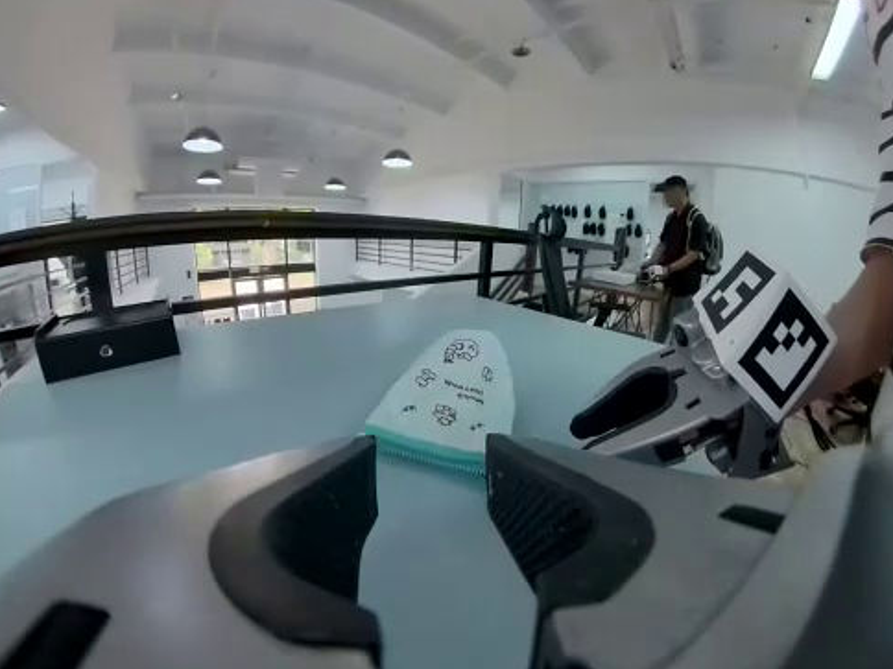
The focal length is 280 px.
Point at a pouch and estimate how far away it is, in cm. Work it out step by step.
Location: (451, 391)
Edges: (396, 385), (514, 409)
Apparent size = √((514 - 396)² + (409 - 385)²) = 120 px
Actual size ≈ 12.5 cm
Distance from the camera = focal length · actual size / apparent size = 280 · 12.5 / 120 = 29.2 cm
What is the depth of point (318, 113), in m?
4.531
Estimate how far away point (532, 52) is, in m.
3.213
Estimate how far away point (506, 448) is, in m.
0.085
